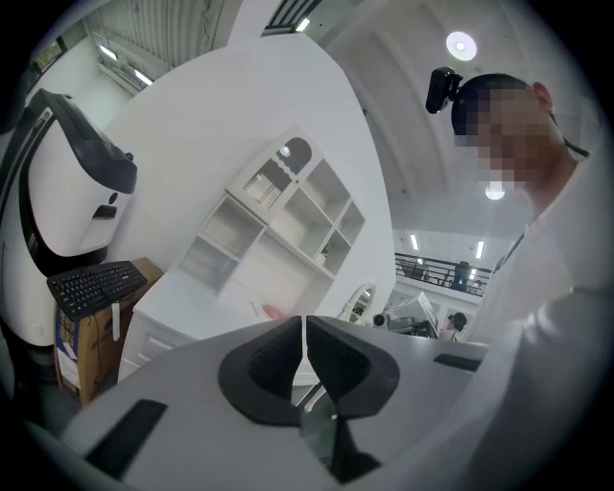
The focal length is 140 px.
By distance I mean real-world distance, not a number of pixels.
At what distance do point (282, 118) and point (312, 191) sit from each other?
0.658 meters

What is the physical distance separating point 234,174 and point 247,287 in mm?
767

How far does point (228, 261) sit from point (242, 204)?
407 mm

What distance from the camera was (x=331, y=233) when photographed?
1037mm

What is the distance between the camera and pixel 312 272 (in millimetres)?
1246

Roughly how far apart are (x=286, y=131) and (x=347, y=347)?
3.349 ft

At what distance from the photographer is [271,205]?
0.769 meters

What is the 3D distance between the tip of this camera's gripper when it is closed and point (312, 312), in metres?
1.081

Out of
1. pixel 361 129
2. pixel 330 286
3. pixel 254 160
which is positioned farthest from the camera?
pixel 361 129

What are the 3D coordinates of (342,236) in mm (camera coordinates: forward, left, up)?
(1101, -290, 68)

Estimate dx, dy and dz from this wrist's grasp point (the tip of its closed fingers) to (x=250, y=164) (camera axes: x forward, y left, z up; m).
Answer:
(0.566, 0.292, 0.475)

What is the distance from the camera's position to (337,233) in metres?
1.092

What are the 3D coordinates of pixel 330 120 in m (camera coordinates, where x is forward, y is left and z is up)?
(1.179, -0.250, 1.248)

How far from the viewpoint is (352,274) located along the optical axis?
4.924 feet

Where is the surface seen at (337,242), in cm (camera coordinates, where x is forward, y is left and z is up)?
(119.1, -26.4, 2.5)

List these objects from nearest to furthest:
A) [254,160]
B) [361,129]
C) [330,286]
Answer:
[254,160] < [330,286] < [361,129]

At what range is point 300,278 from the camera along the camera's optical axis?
119.1 cm

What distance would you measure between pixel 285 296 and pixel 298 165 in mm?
967

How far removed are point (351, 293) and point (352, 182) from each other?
47.01 inches

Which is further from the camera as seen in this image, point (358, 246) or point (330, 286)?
point (358, 246)

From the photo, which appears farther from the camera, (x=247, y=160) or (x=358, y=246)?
(x=358, y=246)

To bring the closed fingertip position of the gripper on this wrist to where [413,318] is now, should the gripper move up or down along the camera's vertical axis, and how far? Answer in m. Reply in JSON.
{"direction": "down", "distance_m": 0.053}

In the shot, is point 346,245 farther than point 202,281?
Yes

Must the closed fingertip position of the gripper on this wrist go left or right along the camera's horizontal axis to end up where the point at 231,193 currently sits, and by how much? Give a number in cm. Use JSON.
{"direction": "left", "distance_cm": 37.0}

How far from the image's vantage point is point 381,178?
1737mm

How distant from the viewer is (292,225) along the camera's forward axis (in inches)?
42.97

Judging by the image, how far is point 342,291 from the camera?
143.9 centimetres
